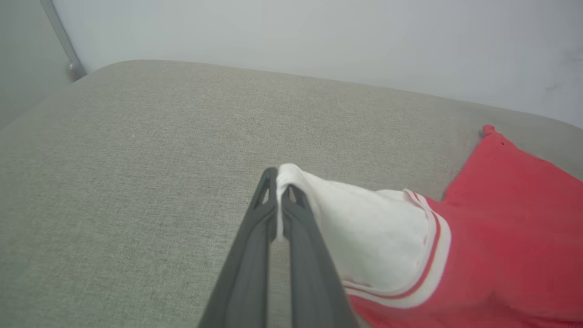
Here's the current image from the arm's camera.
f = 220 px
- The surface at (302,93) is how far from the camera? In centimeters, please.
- The surface at (302,93) sits about 38.3cm away.
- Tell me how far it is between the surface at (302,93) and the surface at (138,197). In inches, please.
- The distance is about 11.2in.
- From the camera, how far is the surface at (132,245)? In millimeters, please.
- Close to 176mm.
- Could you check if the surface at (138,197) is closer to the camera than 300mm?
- Yep
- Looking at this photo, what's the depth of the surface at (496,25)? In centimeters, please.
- It's roughly 51.8cm from the lens.
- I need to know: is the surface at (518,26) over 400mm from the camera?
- Yep
